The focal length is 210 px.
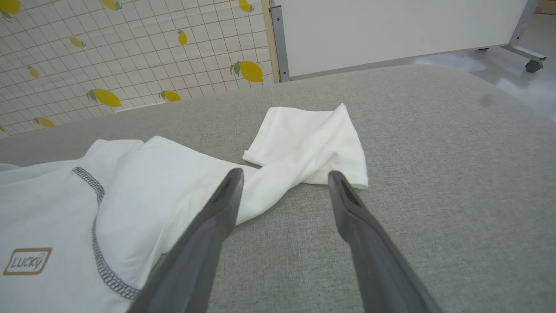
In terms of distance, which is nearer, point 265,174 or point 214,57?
point 265,174

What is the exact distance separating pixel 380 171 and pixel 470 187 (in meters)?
0.075

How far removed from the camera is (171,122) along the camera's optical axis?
29.3cm

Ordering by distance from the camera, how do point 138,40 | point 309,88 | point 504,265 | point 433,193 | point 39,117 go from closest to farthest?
point 504,265
point 433,193
point 309,88
point 138,40
point 39,117

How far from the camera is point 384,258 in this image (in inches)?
2.48

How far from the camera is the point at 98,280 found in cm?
13.9

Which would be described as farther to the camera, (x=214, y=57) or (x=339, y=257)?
(x=214, y=57)

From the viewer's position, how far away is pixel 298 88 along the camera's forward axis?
0.317m

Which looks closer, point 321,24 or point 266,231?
point 266,231

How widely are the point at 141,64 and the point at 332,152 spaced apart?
858mm

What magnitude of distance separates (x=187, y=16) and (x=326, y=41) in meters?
0.560

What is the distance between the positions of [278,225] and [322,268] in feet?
0.133

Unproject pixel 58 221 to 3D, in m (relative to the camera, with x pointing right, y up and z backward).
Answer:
(-0.192, -0.057, -0.179)

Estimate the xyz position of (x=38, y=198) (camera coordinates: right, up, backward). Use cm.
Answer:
(-23.6, -4.2, -19.9)

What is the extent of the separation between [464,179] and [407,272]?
177mm

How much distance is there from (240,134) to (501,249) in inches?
9.38

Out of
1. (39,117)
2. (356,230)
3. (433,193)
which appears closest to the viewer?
(356,230)

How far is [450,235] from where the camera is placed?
0.488 feet

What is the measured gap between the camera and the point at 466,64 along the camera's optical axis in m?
1.034

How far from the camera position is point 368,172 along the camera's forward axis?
7.42 inches

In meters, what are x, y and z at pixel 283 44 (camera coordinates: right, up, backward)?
(0.026, 0.465, -0.894)

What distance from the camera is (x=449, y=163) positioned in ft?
0.637

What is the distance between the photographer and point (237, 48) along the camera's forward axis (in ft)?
2.470
